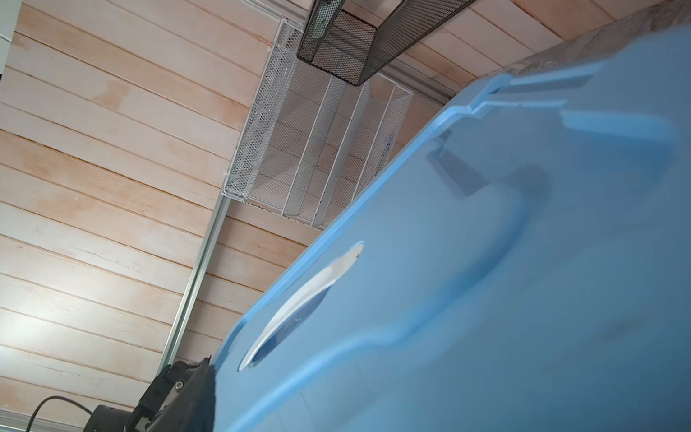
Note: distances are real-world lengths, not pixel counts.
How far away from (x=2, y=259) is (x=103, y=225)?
21.3cm

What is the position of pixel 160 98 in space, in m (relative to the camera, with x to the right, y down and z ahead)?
(-0.411, -0.245, 0.611)

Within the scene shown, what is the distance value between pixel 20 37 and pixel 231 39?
0.422 metres

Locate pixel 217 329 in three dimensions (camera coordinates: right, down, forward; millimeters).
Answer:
(-320, 264, 715)

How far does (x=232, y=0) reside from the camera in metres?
0.627

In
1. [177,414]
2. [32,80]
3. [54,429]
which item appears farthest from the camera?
[54,429]

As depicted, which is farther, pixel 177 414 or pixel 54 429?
pixel 54 429

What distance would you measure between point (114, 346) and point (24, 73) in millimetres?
590

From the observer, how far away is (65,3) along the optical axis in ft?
1.729

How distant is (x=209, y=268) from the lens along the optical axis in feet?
2.267

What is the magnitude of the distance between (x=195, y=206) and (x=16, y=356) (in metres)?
0.503

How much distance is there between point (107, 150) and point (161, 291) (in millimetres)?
325

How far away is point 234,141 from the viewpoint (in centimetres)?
67.2

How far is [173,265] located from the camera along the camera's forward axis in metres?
0.664

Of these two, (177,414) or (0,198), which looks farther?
(0,198)

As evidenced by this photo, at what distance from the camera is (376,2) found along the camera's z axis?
57.8 centimetres

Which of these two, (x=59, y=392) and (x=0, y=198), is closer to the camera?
(x=0, y=198)

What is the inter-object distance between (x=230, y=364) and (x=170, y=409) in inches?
10.44

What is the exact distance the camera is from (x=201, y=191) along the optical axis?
66.4 cm

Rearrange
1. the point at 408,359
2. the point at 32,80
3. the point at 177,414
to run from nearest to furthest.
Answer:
the point at 177,414, the point at 408,359, the point at 32,80

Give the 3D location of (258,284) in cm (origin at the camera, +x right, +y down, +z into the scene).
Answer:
(-22.2, 15.9, 73.4)

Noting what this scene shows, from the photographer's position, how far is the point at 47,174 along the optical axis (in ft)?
1.833

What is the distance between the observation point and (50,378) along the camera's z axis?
0.604 m
